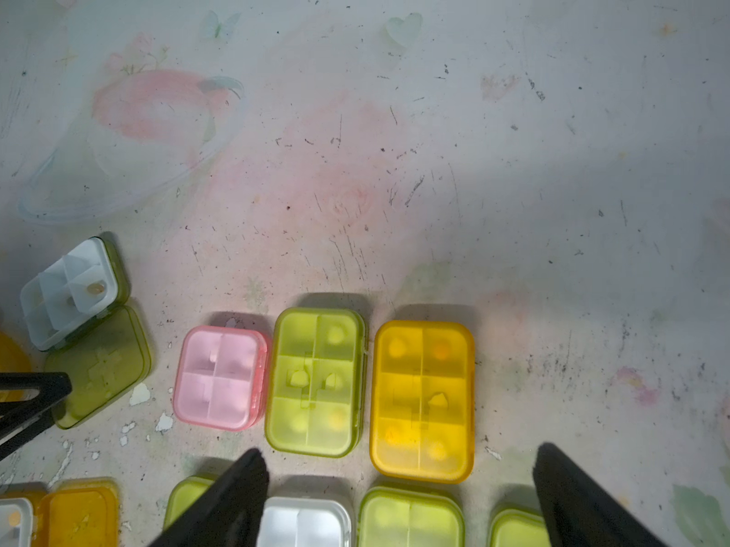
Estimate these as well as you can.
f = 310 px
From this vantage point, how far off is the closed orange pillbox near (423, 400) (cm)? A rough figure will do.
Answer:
The estimated depth of the closed orange pillbox near (423, 400) from the camera is 20 cm.
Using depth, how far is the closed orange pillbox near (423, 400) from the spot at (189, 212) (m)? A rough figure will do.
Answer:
Taking depth into account, the closed orange pillbox near (423, 400) and the spot at (189, 212) are 0.27 m apart.
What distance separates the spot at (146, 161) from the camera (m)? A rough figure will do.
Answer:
In this image, the depth of the spot at (146, 161) is roughly 0.34 m.
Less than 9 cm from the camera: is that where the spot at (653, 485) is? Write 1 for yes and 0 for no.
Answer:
0
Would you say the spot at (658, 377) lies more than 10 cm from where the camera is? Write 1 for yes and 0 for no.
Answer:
1
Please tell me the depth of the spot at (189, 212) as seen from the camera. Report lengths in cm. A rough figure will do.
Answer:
From where the picture was taken, the spot at (189, 212) is about 31 cm away.
